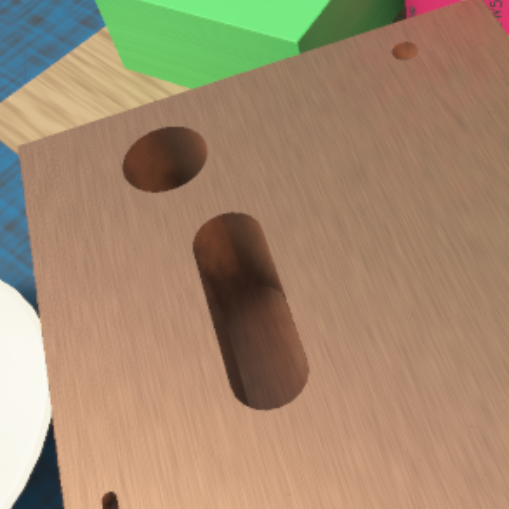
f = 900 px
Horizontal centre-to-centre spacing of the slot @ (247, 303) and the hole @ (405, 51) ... 14 centimetres
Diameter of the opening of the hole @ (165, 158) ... 4 centimetres
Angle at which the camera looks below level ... 52°
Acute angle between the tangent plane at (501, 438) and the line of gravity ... 90°
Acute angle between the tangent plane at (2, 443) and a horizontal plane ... 23°
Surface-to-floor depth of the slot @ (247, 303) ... 5 centimetres
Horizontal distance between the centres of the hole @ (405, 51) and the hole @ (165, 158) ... 11 centimetres
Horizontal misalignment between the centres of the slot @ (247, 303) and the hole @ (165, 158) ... 8 centimetres
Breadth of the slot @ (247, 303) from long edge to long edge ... 3 centimetres
